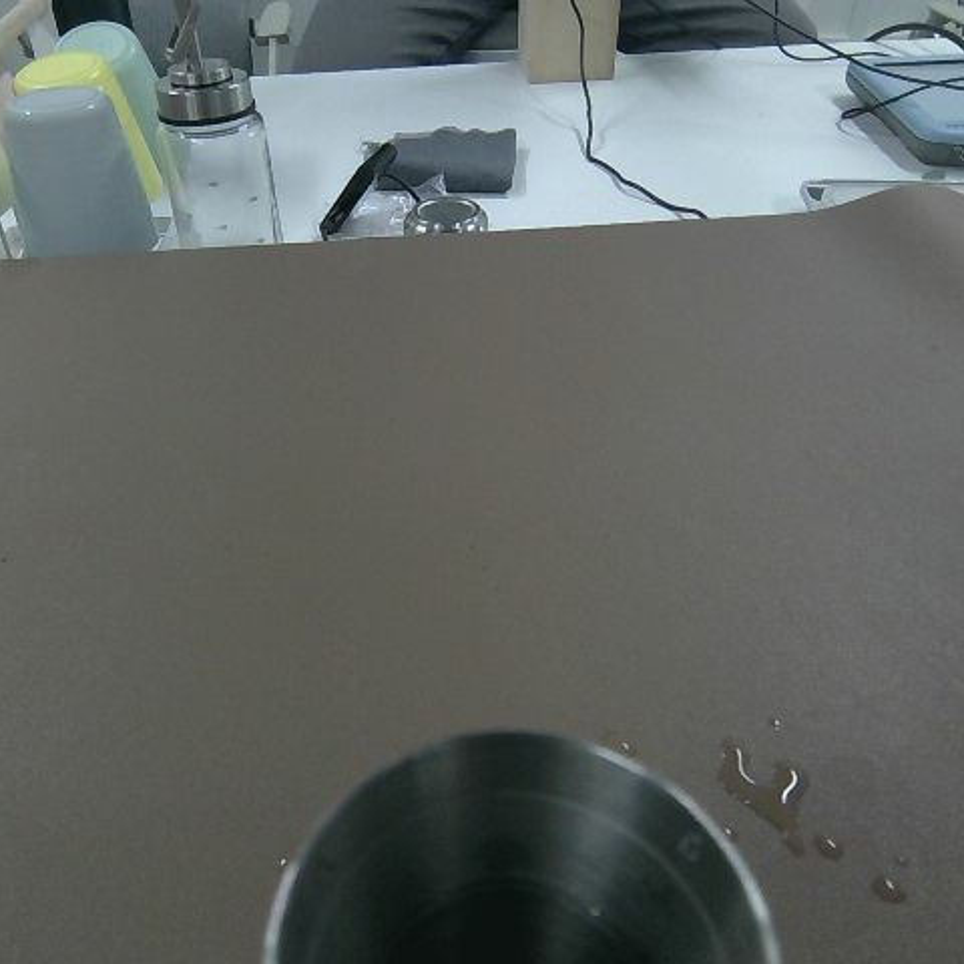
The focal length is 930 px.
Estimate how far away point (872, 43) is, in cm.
106.8
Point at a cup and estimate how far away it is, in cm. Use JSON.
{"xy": [535, 848], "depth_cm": 11.1}
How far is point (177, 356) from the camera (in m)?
0.388
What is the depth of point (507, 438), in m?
0.337
